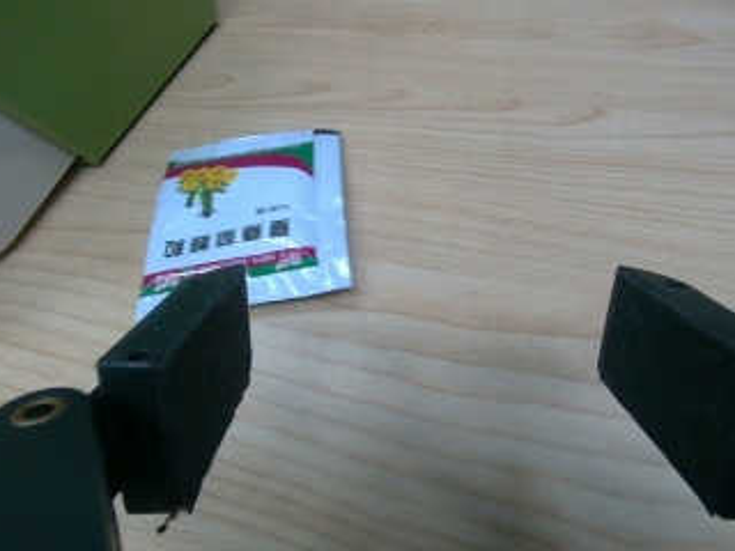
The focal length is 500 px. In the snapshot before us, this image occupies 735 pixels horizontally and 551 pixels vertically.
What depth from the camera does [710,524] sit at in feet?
0.367

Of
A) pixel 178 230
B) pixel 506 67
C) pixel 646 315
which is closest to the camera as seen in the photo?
pixel 646 315

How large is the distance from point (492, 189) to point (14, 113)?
0.163 metres

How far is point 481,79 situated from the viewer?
0.221 metres

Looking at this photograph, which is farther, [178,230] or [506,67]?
[506,67]

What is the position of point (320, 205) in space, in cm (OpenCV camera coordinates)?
(-1.6, -2.4, 17.1)

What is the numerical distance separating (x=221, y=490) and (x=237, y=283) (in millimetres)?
64

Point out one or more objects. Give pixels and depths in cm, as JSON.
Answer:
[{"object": "green lid", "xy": [63, 56], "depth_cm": 17.9}, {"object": "sachet", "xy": [246, 219], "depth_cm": 16.8}]

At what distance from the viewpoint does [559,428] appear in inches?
5.01

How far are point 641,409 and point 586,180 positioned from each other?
4.54 inches

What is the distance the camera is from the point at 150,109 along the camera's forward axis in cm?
22.7

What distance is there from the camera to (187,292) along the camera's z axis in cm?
8.5

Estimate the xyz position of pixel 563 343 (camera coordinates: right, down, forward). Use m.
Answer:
(0.056, 0.019, 0.141)

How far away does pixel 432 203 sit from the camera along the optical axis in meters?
0.178

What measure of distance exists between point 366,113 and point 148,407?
6.80 inches

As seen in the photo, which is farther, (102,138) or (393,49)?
(393,49)

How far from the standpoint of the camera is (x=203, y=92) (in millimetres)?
231

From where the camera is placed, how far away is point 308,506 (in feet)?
0.399
